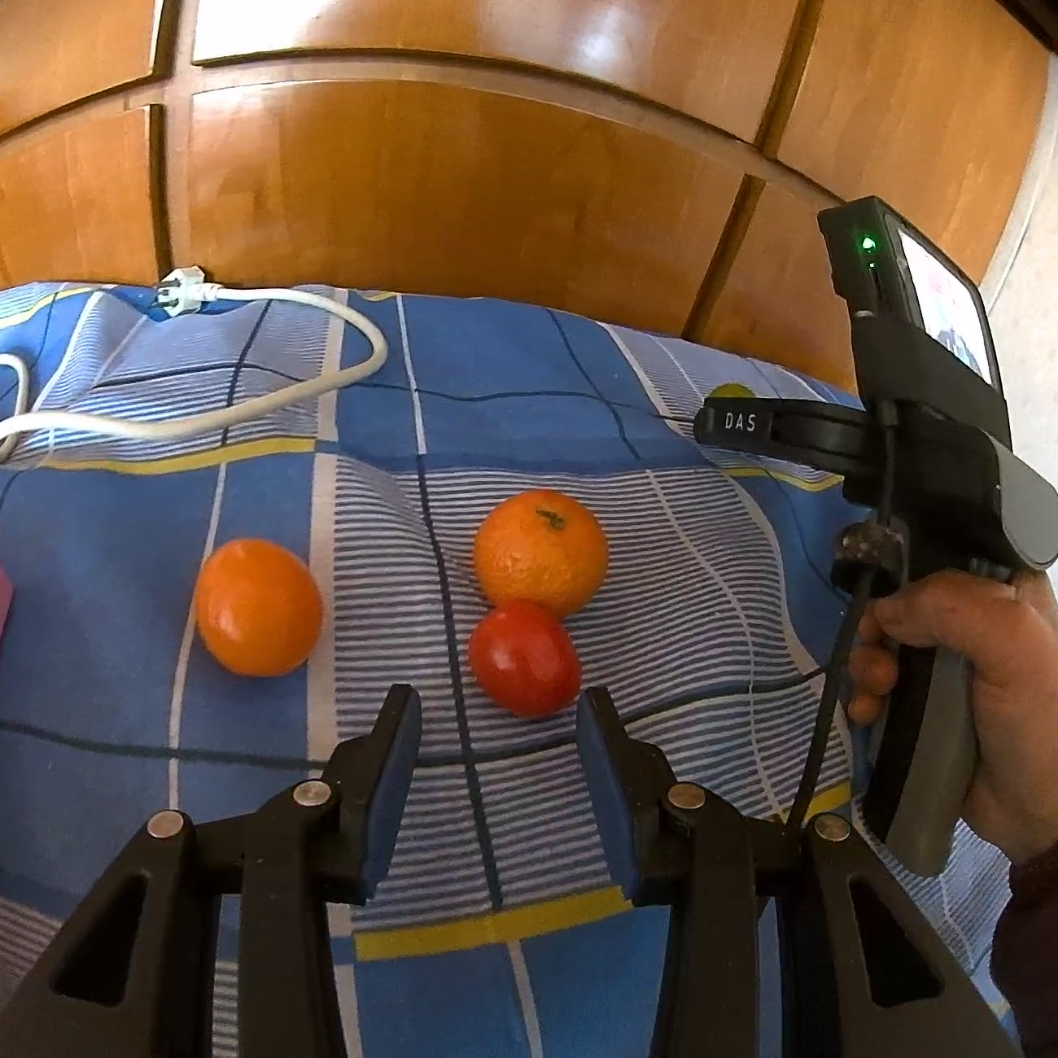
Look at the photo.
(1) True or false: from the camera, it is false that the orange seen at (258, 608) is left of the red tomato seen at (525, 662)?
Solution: false
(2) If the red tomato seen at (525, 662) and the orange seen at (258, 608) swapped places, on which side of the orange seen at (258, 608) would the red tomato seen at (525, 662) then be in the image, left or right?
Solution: left
